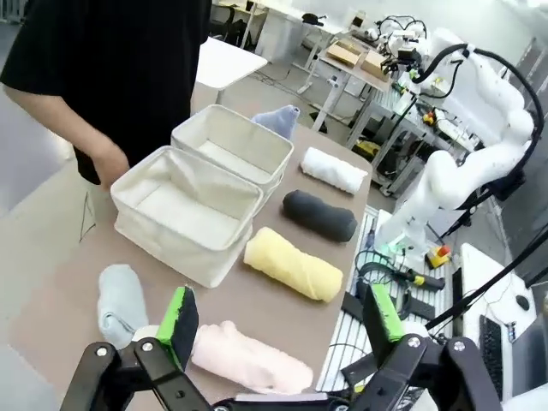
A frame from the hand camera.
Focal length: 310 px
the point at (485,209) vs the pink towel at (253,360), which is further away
My answer is the point at (485,209).
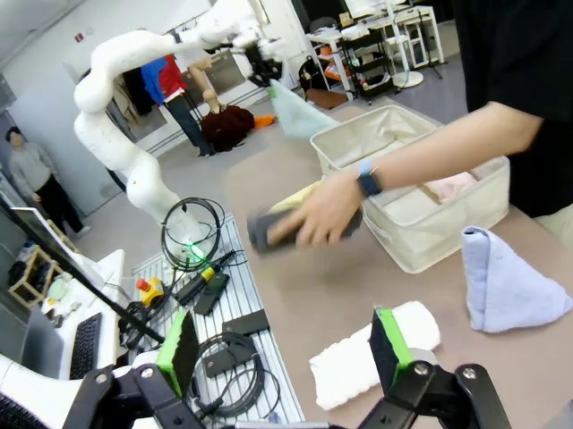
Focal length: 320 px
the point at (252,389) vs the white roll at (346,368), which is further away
My answer is the point at (252,389).
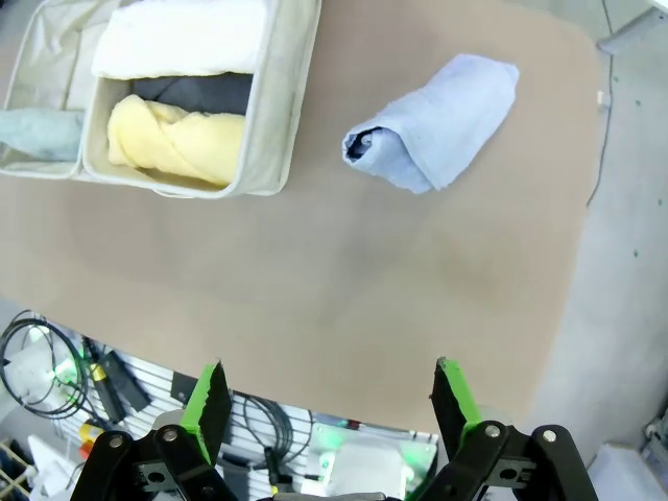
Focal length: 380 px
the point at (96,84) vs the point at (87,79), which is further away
My answer is the point at (87,79).
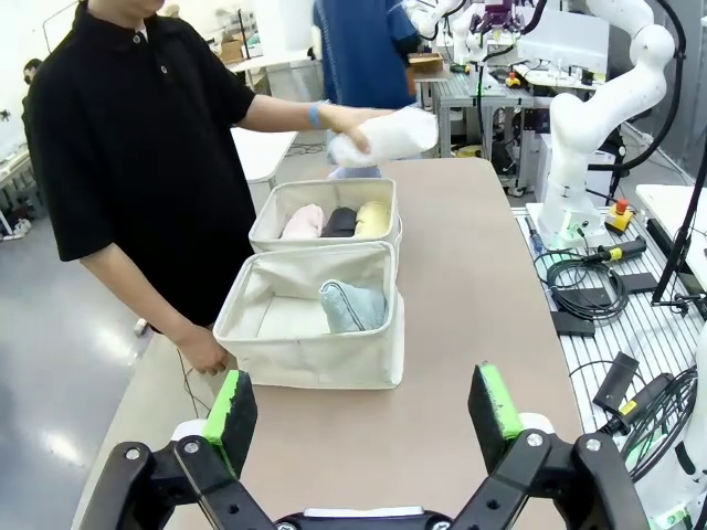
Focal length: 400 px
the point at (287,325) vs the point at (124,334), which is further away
My answer is the point at (124,334).
